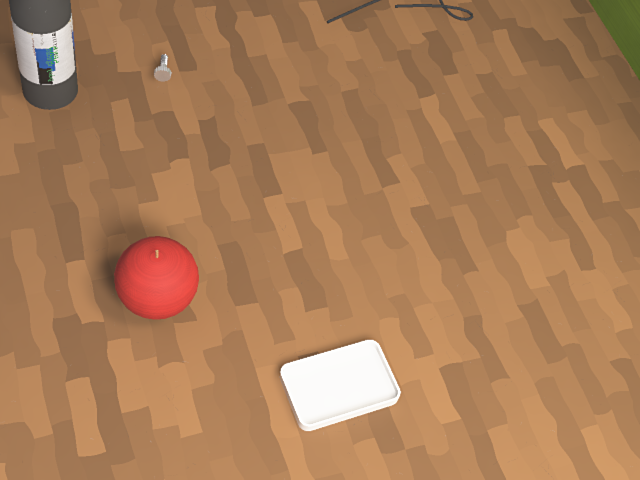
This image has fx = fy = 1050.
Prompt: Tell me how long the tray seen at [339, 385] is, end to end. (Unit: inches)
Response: 4.2 inches, roughly.

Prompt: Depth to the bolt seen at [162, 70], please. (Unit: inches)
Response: I'd estimate 46.2 inches.

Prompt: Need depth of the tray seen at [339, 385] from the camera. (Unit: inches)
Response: 39.4 inches, roughly.

